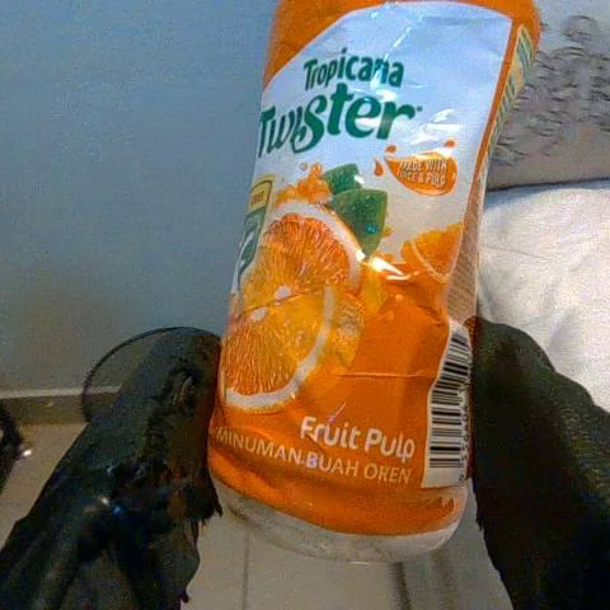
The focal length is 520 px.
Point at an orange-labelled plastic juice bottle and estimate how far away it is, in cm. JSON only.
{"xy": [341, 431], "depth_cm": 7.2}
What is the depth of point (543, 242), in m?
0.448
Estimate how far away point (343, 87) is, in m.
0.081
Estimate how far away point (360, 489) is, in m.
0.072
